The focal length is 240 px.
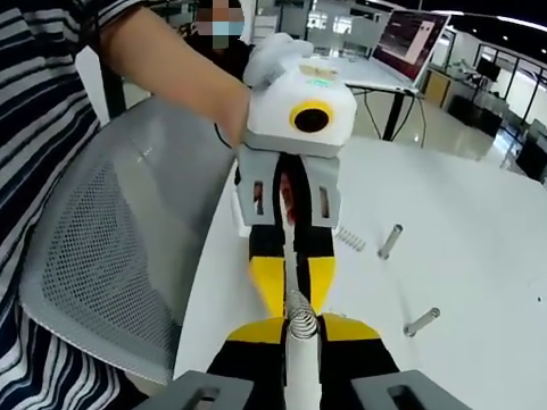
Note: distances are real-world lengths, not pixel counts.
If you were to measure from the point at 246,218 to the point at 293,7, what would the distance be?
5541mm

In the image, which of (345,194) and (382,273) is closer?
(382,273)

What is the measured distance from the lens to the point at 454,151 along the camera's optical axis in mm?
2477

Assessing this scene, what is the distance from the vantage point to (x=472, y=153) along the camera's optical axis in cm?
253.1

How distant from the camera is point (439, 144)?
2.56 m

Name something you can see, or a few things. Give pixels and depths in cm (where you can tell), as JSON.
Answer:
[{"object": "mesh chair", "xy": [104, 252]}, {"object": "spare spring", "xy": [351, 239], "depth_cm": 31.7}]

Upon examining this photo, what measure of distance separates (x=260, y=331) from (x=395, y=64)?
2.480 feet

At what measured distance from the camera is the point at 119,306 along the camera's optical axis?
187mm

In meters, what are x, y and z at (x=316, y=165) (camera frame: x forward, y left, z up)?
(0.186, -0.034, 0.032)

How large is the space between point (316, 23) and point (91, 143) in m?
5.38

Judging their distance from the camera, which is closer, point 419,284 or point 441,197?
point 419,284

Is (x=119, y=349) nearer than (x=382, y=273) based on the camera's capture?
Yes

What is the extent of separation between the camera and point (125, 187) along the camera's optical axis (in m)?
0.25

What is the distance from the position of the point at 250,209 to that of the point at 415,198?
36.7 cm

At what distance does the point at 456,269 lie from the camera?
277mm

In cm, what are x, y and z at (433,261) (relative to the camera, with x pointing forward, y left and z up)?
(29.0, -23.4, -8.3)

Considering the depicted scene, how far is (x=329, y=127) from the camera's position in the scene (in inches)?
5.94

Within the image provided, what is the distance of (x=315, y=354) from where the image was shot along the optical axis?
206 mm
